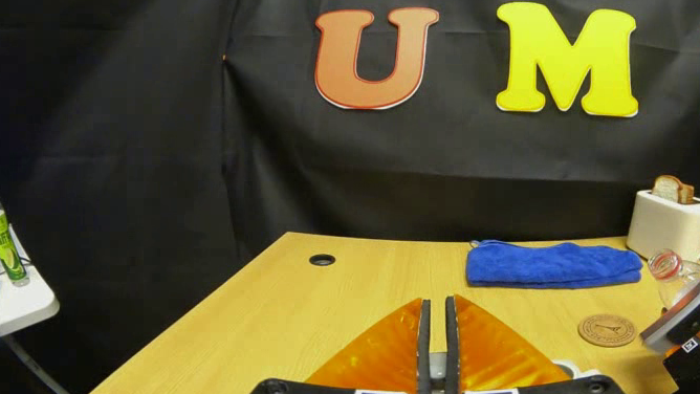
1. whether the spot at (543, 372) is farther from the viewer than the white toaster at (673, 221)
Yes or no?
No
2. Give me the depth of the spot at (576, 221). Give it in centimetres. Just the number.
63.9
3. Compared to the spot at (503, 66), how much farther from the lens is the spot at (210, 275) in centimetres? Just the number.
21.3
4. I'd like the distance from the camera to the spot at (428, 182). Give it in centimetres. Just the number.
72.0
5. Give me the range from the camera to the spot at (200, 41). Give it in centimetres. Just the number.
73.2
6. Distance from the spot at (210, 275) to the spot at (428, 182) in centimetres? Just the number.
63.6
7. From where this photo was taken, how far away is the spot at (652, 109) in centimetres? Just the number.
49.9
